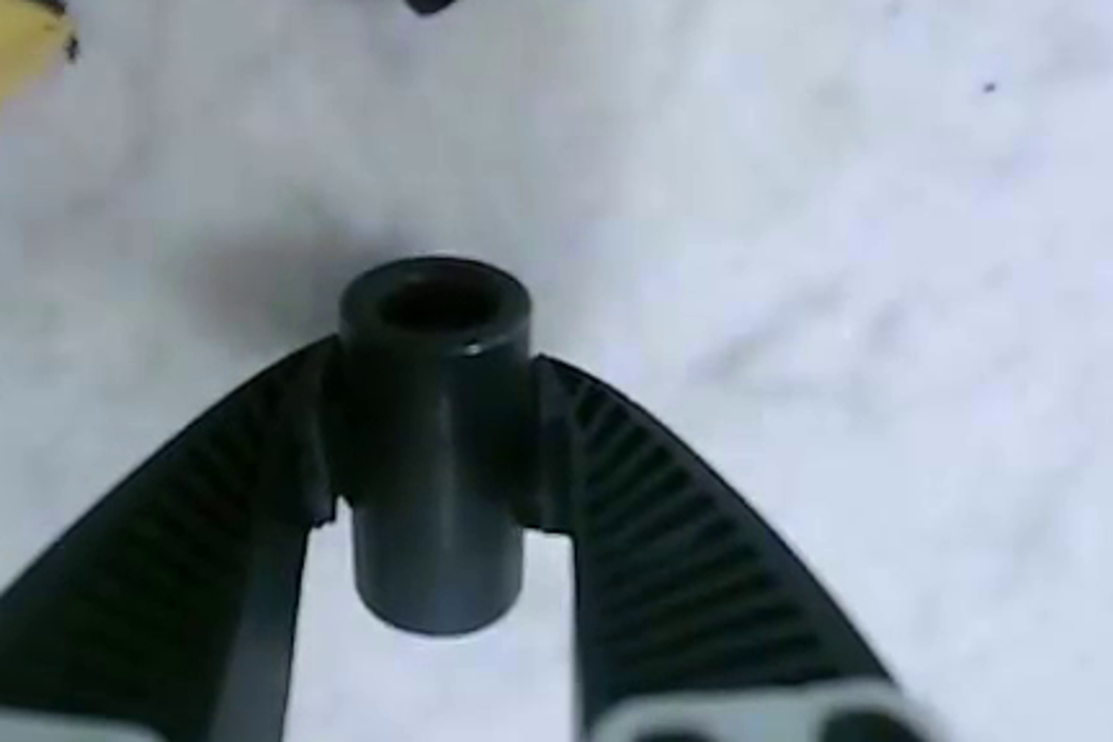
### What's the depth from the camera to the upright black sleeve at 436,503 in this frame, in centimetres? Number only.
11.0

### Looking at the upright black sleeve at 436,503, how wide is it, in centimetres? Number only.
1.8

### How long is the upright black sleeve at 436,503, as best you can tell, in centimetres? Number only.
3.7

